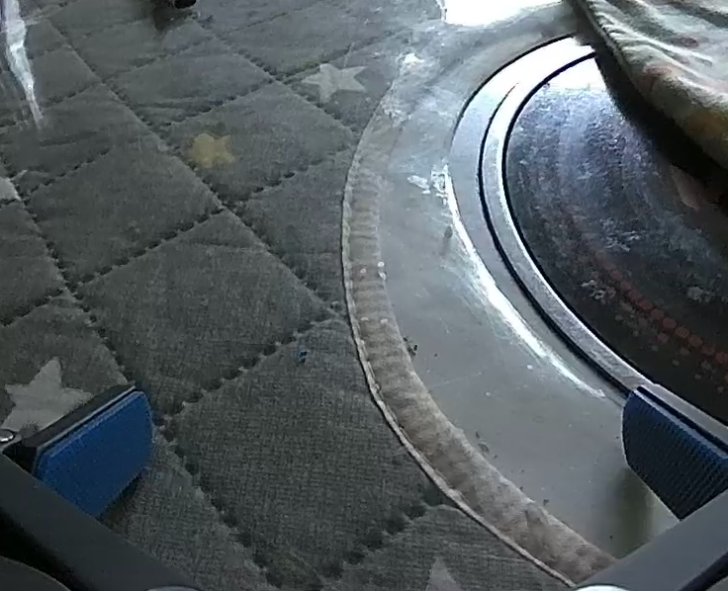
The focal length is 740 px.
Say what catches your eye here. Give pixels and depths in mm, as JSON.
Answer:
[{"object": "round inset plate", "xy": [681, 254], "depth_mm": 202}]

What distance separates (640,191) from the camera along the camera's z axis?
0.731 ft

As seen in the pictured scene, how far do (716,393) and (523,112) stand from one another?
13.3 centimetres

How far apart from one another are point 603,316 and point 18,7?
34.6 cm

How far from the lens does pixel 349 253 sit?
0.670ft

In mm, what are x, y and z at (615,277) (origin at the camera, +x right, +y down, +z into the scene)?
(70, -4, 197)

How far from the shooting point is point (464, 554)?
0.14 m

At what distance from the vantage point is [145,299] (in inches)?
7.59

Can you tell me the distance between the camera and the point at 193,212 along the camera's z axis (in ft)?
0.72

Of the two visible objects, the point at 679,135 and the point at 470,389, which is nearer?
the point at 470,389

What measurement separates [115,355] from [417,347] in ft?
0.25

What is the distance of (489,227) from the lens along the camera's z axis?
0.698 feet

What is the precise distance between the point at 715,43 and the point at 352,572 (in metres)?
0.28

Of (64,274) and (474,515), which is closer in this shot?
(474,515)

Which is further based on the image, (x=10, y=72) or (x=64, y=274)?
(x=10, y=72)

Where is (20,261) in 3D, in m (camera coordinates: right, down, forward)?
(-0.104, -0.008, 0.205)

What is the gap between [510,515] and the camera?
14.4cm

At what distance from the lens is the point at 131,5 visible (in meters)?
0.34
